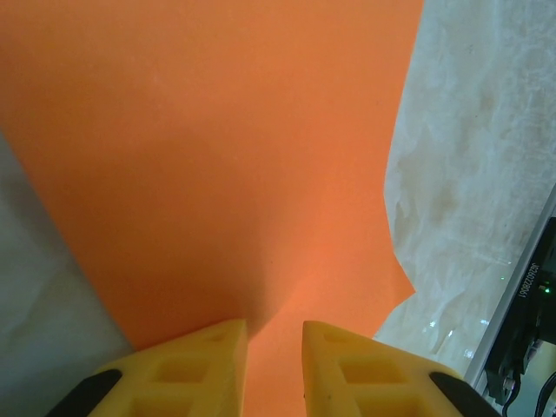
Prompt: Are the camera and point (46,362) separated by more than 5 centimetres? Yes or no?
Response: yes

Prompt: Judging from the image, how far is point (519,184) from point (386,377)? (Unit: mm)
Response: 264

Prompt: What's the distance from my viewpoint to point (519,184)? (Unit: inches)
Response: 10.4

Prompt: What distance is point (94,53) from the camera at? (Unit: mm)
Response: 62

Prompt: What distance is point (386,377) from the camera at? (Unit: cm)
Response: 7.0

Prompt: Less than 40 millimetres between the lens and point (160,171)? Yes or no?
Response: no

